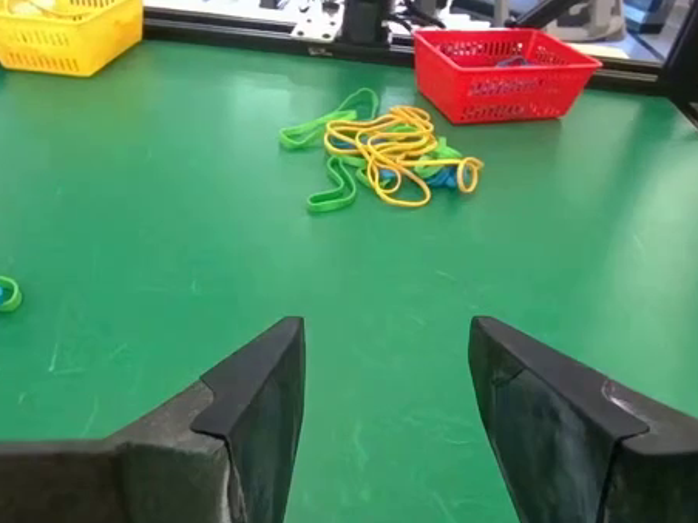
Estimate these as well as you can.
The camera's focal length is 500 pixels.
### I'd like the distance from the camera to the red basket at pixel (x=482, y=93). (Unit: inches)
17.4 inches from the camera.

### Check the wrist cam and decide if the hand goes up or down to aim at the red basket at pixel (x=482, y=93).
Up, as the camera sees it.

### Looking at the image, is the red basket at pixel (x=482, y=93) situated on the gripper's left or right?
Right, judging by the image.

